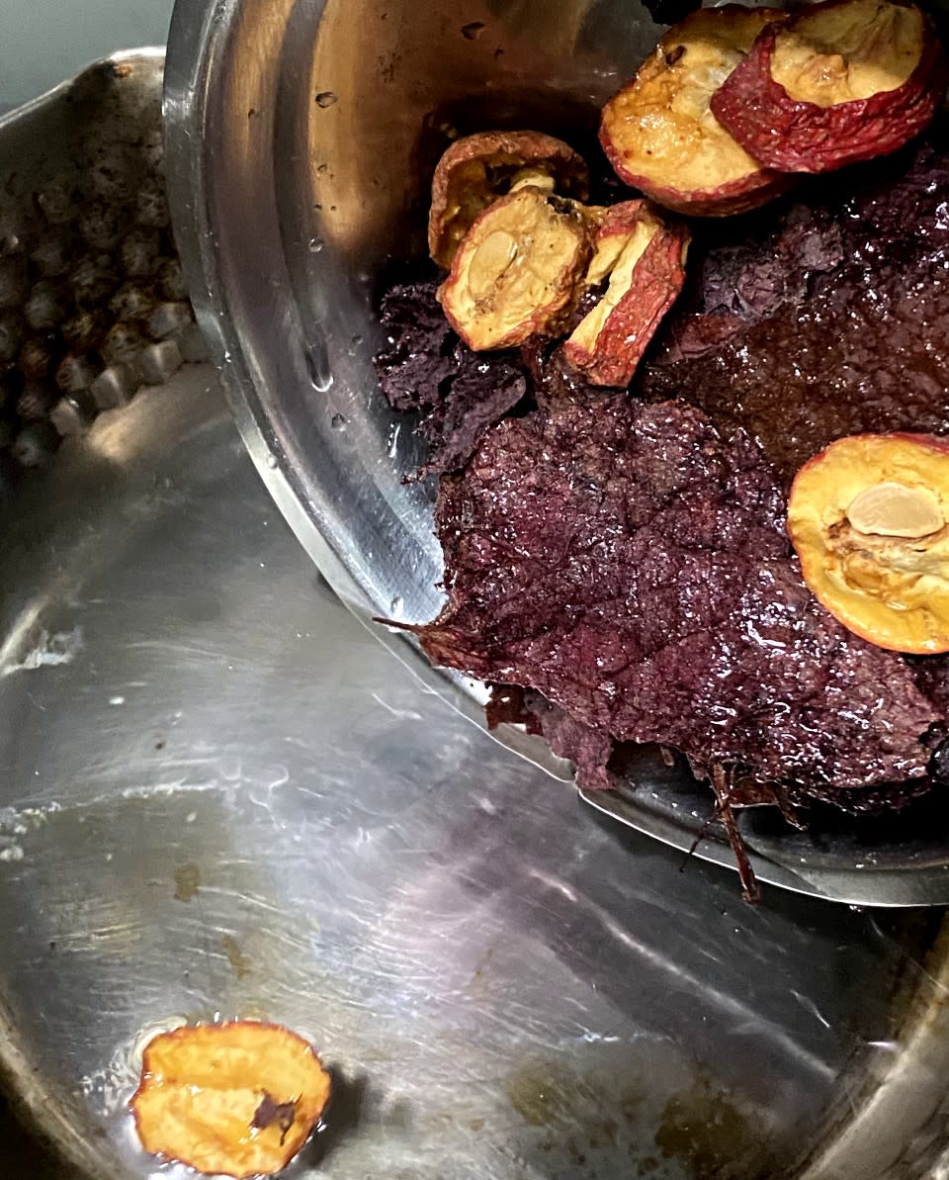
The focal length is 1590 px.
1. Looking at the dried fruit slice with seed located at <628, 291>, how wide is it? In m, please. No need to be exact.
Probably around 0.01 m.
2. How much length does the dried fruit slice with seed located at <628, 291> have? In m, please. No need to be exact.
I'd put the dried fruit slice with seed located at <628, 291> at 0.02 m.
